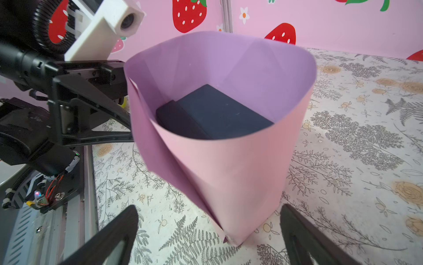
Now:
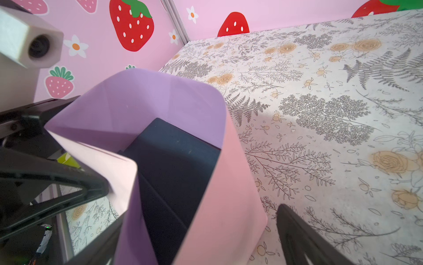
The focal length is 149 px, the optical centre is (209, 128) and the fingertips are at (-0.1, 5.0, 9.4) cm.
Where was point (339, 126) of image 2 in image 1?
[368, 150]
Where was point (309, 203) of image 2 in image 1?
[322, 204]
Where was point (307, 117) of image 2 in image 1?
[337, 133]
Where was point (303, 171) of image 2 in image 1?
[322, 177]
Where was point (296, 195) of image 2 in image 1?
[310, 194]
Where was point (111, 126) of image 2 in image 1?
[172, 77]
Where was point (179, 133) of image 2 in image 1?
[229, 100]
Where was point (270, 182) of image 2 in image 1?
[287, 177]
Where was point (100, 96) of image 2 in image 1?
[173, 48]
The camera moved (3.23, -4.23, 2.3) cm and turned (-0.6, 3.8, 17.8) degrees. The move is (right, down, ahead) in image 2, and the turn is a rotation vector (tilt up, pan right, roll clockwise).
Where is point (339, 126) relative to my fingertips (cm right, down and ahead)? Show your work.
Match in image 1: (368, 150)
Lens distortion: small, but non-square pixels can throw off triangulation
Depth ≈ 21.9 cm
Right of the camera ≈ 19.3 cm
Down from the camera ≈ -0.3 cm
Offset = (right, down, depth) - fingertips = (19.3, -0.3, 21.9) - (-0.1, 5.0, 9.4) = (19.4, -5.3, 12.5) cm
Would the fingertips close on that exact spot? no
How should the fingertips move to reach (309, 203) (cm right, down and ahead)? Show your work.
Match in image 1: (322, 204)
Lens distortion: small
Without the rotation = (322, 204) rotated by (0.6, -3.8, -17.8) degrees = (323, 164)
Disparity in y = 164 - 203 = -39 px
Pixels from centre = 164 - 128 = 36 px
Depth = (focal length · move down - pixels from centre · move ahead) / disparity = (149 · (-4.23) - 36 · 2.3) / (-39) = (-630.27 - 82.8) / (-39) = -713.07 / (-39) = 18.3 cm
Right of the camera ≈ 12.4 cm
Down from the camera ≈ 8.7 cm
Offset = (right, down, depth) - fingertips = (12.4, 8.7, 18.3) - (-0.1, 5.0, 9.4) = (12.5, 3.7, 8.9) cm
Would the fingertips close on that exact spot? no
